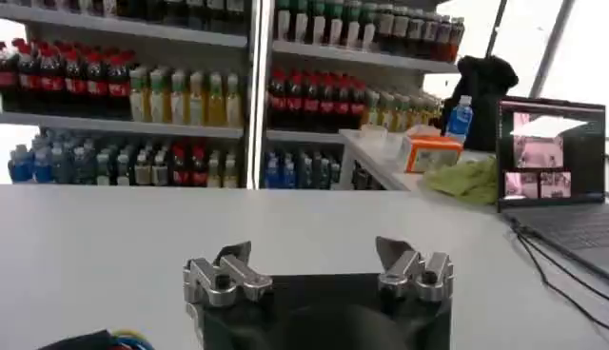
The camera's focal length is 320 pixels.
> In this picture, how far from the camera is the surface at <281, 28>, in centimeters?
Approximately 125.0 centimeters
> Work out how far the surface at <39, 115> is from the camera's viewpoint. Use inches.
Approximately 44.3 inches
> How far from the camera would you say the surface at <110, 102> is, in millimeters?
Approximately 1207 millimeters
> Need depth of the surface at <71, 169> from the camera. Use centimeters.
Approximately 123.4 centimeters
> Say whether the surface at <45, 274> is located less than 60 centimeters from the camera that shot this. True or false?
True
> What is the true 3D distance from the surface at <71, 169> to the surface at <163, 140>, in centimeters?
Approximately 38.2 centimeters
